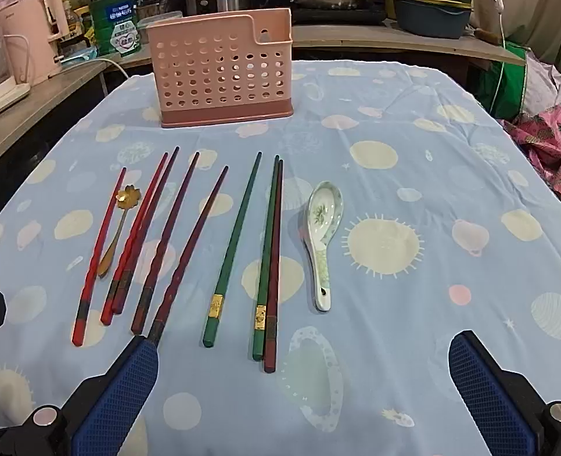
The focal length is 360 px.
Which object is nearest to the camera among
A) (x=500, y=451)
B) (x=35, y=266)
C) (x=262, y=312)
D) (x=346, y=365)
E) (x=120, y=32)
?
(x=500, y=451)

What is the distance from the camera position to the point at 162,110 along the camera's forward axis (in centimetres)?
46.3

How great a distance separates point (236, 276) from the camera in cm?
27.2

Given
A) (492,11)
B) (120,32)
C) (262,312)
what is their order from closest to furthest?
(262,312), (120,32), (492,11)

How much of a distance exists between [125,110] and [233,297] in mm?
436

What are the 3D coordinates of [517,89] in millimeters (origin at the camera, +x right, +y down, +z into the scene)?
(679, -411, 824)

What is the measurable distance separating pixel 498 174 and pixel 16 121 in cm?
76.2

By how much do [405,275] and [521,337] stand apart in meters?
0.104

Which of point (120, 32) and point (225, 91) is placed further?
point (120, 32)

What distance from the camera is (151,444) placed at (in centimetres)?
17.6

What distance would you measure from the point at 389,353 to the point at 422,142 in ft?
0.937

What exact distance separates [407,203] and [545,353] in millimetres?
184

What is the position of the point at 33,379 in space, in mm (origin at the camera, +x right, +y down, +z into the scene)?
(-187, 110, 205)

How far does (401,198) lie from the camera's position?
32.7 centimetres

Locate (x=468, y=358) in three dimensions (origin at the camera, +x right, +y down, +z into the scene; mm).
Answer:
(57, 40, 94)

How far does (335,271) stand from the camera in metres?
0.270

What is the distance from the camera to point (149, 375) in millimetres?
108

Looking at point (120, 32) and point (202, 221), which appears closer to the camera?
point (202, 221)

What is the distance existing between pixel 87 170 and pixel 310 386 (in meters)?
0.377

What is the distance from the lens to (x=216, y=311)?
241 millimetres

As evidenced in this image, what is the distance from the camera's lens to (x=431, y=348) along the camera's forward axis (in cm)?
21.4

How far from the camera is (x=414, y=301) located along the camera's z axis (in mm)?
243

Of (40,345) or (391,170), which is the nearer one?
(40,345)
